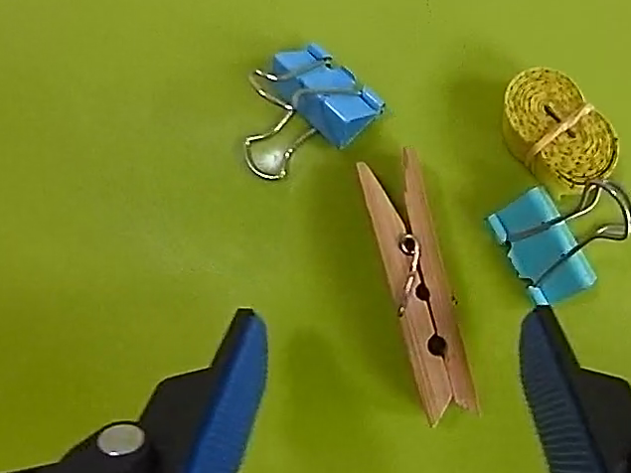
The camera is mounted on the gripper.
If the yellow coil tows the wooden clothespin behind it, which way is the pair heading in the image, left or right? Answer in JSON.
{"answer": "right"}
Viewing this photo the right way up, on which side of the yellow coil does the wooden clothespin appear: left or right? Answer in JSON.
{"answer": "left"}
